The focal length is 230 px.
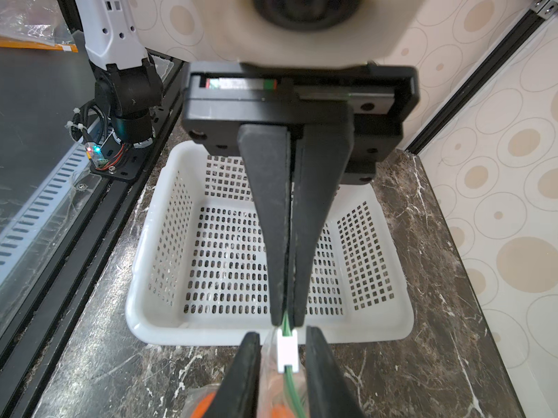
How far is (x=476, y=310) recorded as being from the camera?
490 mm

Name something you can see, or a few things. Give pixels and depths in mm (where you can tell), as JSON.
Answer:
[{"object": "green zip track", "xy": [292, 387]}, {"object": "small white plastic slider", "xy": [287, 349], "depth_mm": 91}]

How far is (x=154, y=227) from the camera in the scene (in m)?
0.275

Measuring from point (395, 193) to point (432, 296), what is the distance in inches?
9.90

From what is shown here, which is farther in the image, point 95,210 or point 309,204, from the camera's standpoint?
point 95,210

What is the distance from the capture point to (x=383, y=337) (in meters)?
0.286

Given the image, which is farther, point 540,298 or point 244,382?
point 540,298

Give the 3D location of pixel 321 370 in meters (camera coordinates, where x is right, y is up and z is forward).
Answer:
(0.013, -0.045, 0.070)

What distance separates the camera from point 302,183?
0.093 metres

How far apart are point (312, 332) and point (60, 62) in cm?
71.9

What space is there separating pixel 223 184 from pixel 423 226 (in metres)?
0.494

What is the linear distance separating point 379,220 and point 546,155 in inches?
15.90

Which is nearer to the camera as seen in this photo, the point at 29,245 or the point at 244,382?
the point at 244,382

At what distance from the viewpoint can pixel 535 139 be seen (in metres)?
0.491

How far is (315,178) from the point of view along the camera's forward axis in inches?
3.65

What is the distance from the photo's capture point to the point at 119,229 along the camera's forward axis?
1.210 feet

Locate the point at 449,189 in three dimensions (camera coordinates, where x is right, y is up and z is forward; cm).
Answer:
(49.0, 5.3, 66.2)

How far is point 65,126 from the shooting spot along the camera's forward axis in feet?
1.405
